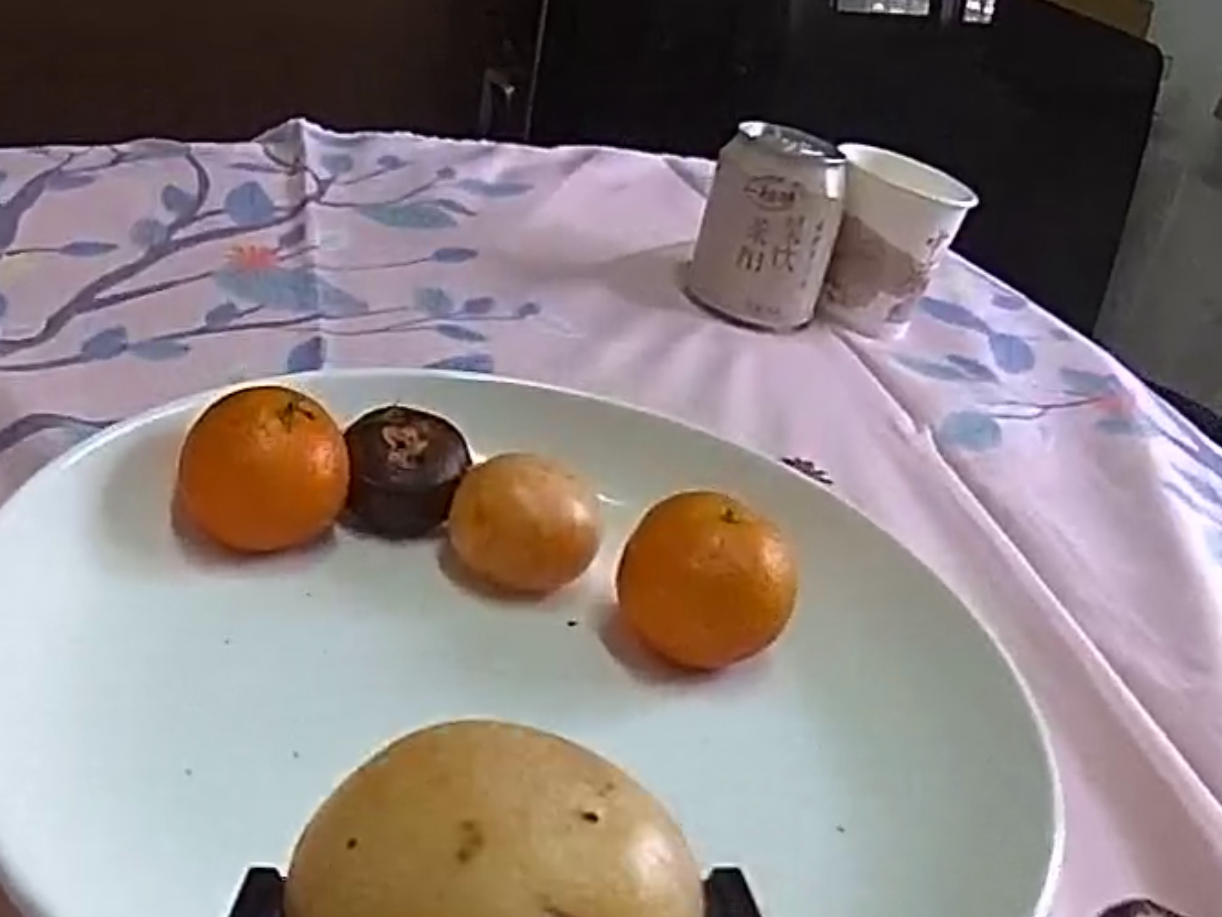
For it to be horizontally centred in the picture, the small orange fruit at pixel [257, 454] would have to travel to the right.
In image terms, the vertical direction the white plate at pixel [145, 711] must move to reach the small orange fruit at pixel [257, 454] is up.
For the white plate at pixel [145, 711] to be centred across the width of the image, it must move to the right.
